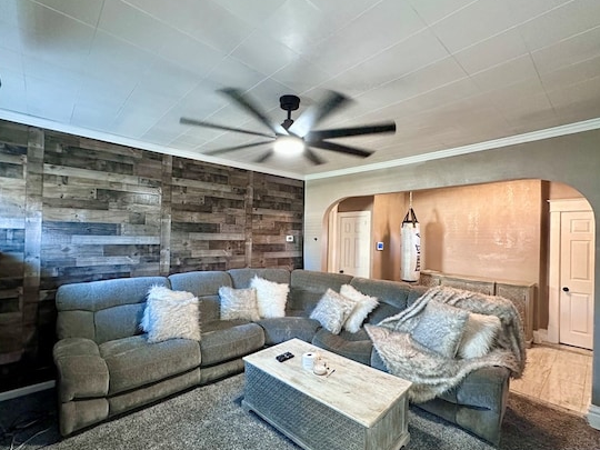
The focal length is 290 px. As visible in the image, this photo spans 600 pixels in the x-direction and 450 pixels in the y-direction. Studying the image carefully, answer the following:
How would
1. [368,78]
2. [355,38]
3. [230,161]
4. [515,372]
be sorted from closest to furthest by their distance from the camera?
[355,38], [368,78], [515,372], [230,161]

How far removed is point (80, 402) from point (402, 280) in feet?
15.9

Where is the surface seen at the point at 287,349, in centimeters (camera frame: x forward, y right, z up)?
(271, -12, -118)

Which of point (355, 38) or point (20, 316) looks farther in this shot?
point (20, 316)

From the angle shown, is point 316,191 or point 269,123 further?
point 316,191

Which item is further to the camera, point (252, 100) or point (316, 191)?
point (316, 191)

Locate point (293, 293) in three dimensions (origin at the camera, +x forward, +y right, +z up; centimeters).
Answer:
(422, -9, -101)

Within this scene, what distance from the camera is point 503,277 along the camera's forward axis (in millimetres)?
4882

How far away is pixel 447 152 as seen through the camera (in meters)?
3.60

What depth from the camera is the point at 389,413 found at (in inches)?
76.8

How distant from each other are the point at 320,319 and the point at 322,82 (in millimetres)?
2594

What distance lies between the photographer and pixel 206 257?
13.6 feet

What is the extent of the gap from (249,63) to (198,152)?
2.35 m

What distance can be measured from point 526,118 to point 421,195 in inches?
133

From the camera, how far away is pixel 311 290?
4.12 metres

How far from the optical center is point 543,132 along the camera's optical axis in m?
2.89

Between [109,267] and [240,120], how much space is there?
228 cm

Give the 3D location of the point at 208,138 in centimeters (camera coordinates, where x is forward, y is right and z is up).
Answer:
(337, -107, 100)

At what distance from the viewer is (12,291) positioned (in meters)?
2.71

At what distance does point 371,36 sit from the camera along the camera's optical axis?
63.8 inches

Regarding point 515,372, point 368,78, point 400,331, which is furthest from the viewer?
point 400,331

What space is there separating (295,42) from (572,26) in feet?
4.66

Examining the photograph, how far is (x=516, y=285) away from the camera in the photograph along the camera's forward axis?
4.40 metres
